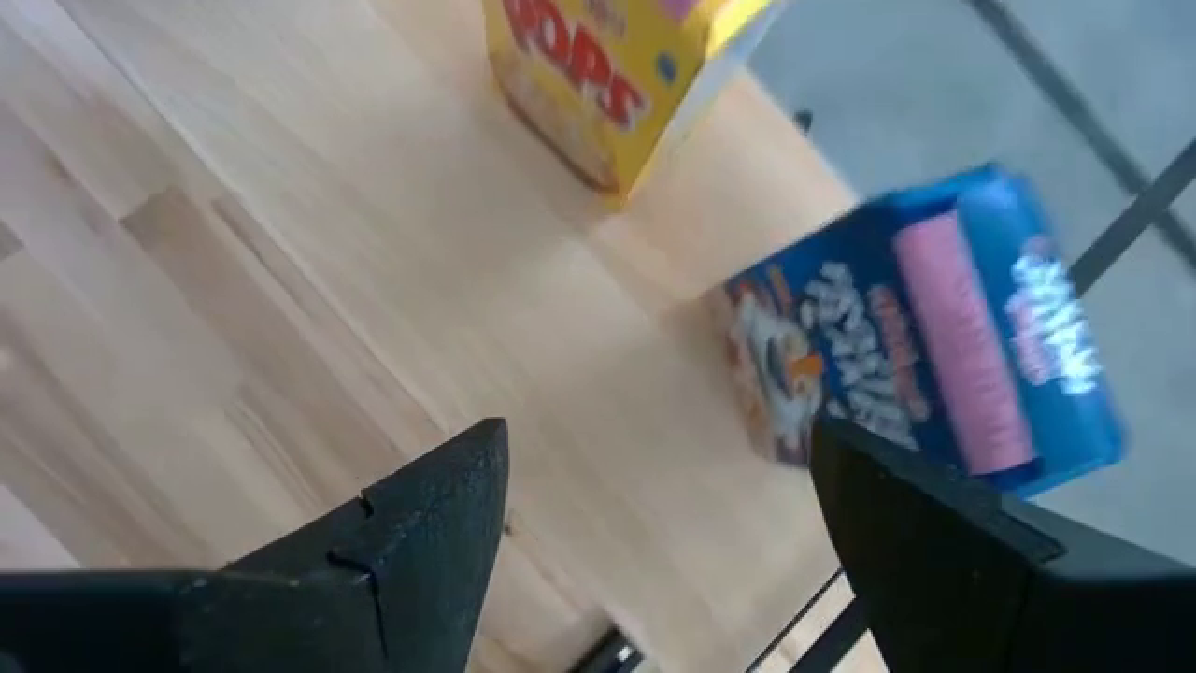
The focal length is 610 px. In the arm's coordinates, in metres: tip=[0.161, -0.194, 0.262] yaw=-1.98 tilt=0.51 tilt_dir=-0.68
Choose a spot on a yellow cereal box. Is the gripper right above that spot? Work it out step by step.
Yellow cereal box: at (612, 66)
Spot straight below the gripper: (587, 426)
Offset right in the image ~ -0.005 m (measured parallel to the ground, though from here the point appears right of the landing spot)
Offset up in the image ~ 0.097 m
Image right, in the arm's axes = (cos(yaw), sin(yaw)) = (cos(-1.98), sin(-1.98)) = (-0.398, -0.917)
Image up, in the arm's axes = (-sin(yaw), cos(yaw)) = (0.917, -0.398)
Move = offset right * image right + offset up * image up = -0.005 * (-0.398, -0.917) + 0.097 * (0.917, -0.398) = (0.091, -0.034) m
New position = tip + move = (0.161, -0.194) + (0.091, -0.034) = (0.252, -0.228) m
Length of the move = sqrt(0.091**2 + (-0.034)**2) = 0.097 m
Lined up (within 0.02 m)? 0.097 >= 0.02, so no
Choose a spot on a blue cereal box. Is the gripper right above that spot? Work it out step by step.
Blue cereal box: at (903, 326)
Spot straight below the gripper: (587, 426)
Offset right in the image ~ 0.060 m
Offset up in the image ~ 0.025 m
Image right, in the arm's axes = (cos(yaw), sin(yaw)) = (cos(-1.98), sin(-1.98)) = (-0.398, -0.917)
Image up, in the arm's axes = (-sin(yaw), cos(yaw)) = (0.917, -0.398)
Move = offset right * image right + offset up * image up = 0.060 * (-0.398, -0.917) + 0.025 * (0.917, -0.398) = (-0.001, -0.065) m
New position = tip + move = (0.161, -0.194) + (-0.001, -0.065) = (0.160, -0.259) m
Length of the move = sqrt((-0.001)**2 + (-0.065)**2) = 0.065 m
Lined up (within 0.02 m)? 0.065 >= 0.02, so no
